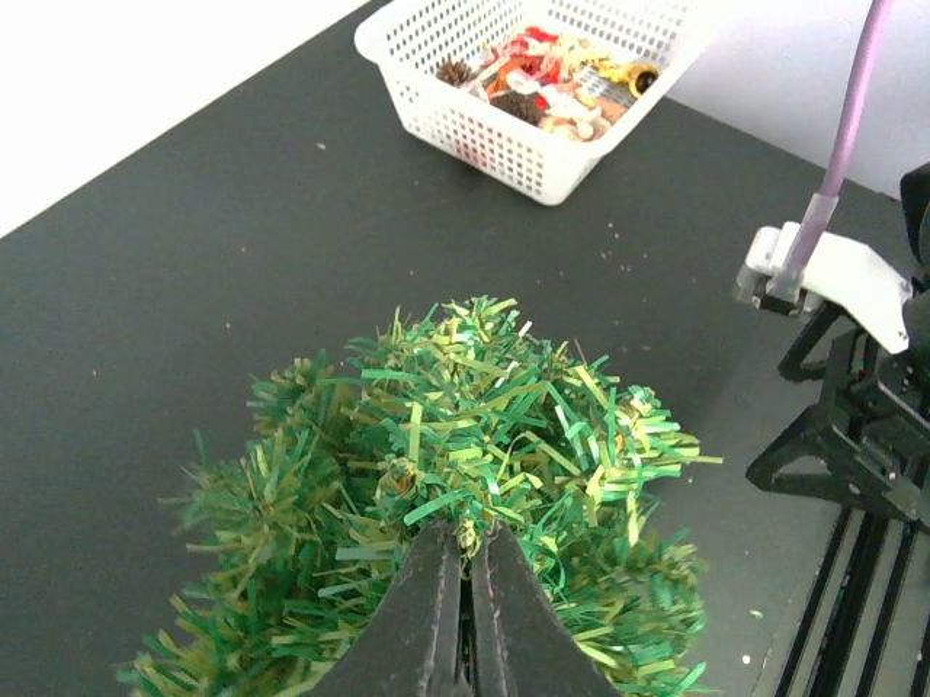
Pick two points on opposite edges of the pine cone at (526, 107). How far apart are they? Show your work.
Physical size ≈ 4.5 cm
Edges: (504, 96), (543, 115)
Size in pixels = √((543 − 504)² + (115 − 96)²) = 43 px
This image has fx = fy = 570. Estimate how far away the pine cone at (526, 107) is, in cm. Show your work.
Distance = focal length × physical size ÷ size in pixels = 570 × 4.5 ÷ 43 = 59.7 cm
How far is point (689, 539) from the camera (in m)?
0.407
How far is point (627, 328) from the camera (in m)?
0.495
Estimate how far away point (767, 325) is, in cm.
50.5
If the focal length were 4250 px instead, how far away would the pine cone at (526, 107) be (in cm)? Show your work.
Distance = focal length × physical size ÷ size in pixels = 4250 × 4.5 ÷ 43 = 444.8 cm
